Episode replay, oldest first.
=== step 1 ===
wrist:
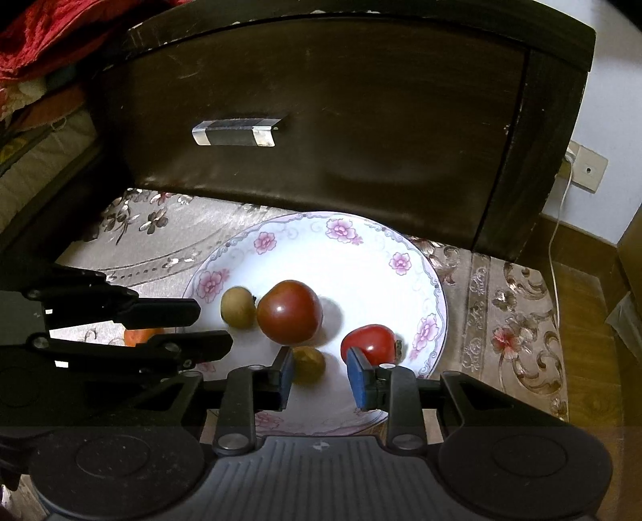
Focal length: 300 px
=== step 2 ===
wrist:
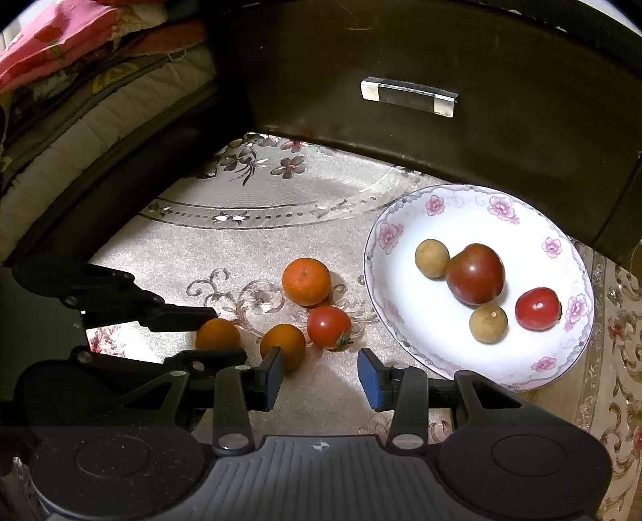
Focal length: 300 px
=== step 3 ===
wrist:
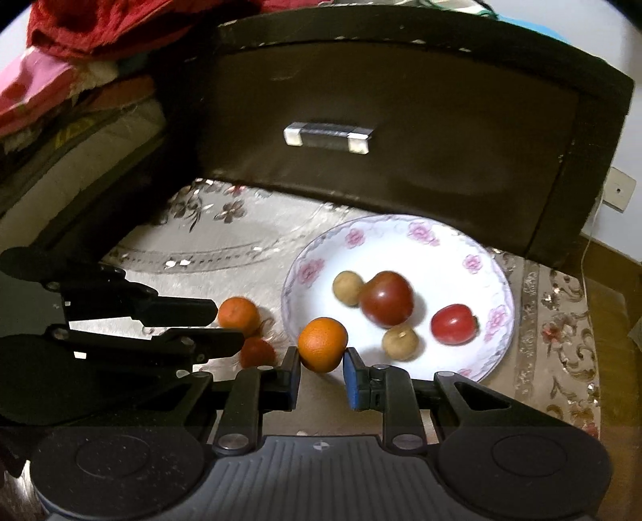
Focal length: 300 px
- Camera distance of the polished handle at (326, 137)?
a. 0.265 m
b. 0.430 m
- a
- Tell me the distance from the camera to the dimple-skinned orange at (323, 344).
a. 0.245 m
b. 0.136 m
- b
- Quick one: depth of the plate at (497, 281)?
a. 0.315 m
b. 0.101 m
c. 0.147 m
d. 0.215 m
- d
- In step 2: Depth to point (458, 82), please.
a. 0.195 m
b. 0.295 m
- a
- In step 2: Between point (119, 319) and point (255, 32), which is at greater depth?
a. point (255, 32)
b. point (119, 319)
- a
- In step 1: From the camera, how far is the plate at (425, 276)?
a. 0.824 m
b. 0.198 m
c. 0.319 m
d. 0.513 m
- b
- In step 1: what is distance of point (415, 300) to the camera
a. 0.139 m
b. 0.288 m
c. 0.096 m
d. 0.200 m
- d
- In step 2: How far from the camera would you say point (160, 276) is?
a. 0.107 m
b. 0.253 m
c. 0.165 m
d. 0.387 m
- b
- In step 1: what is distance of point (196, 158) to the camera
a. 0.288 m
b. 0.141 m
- a
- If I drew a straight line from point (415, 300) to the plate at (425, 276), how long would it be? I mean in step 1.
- 0.018 m
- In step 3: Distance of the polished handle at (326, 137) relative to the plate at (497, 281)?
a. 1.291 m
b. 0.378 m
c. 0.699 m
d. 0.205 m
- d
